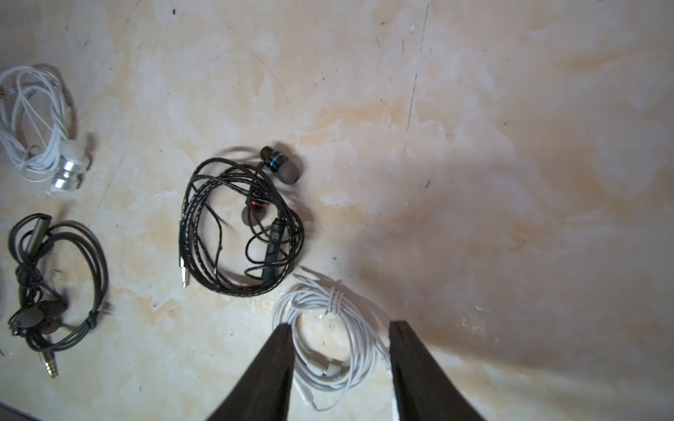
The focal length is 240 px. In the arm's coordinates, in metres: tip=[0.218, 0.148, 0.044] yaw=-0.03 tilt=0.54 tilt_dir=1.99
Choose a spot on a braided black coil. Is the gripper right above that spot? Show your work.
Braided black coil: pixel (271, 244)
Spot straight below the gripper: (356, 307)
Gap right in the picture: about -0.046 m
Gap up in the picture: about 0.032 m
Picture right, in the arm's axes = (cos(yaw), sin(yaw)) = (cos(-0.03), sin(-0.03)) = (1.000, -0.030)
Picture up, in the arm's axes = (-sin(yaw), cos(yaw)) = (0.030, 1.000)
Move = gap right * picture right + gap up * picture up = -0.046 * (1.000, -0.030) + 0.032 * (0.030, 1.000) = (-0.045, 0.033) m
New position = tip + move = (0.218, 0.148) + (-0.045, 0.033) = (0.173, 0.181) m
Length of the move = sqrt((-0.045)^2 + 0.033^2) = 0.056 m
Lined up (within 0.02 m)? 0.056 >= 0.02, so no
